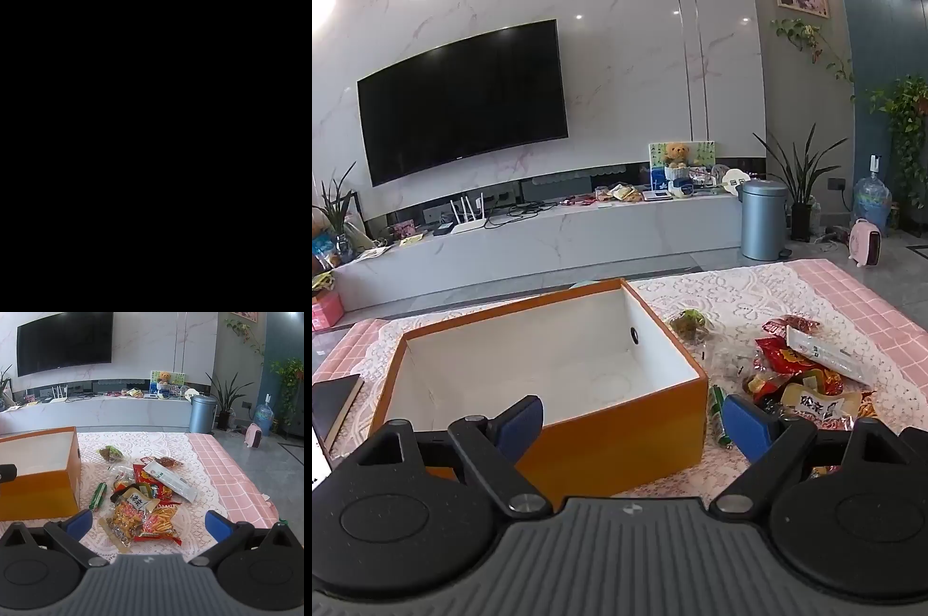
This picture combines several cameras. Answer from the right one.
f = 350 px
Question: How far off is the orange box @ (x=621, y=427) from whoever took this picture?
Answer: The camera is 26.9 centimetres from the orange box @ (x=621, y=427).

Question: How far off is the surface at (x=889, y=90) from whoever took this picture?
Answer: The camera is 165.4 centimetres from the surface at (x=889, y=90).

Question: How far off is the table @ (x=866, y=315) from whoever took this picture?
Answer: The camera is 51.9 centimetres from the table @ (x=866, y=315).

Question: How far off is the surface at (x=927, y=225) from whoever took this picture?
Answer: The camera is 192.5 centimetres from the surface at (x=927, y=225).

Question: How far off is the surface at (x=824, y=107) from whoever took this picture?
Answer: The camera is 180.6 centimetres from the surface at (x=824, y=107).

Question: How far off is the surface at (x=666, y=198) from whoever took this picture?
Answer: The camera is 181.1 centimetres from the surface at (x=666, y=198).

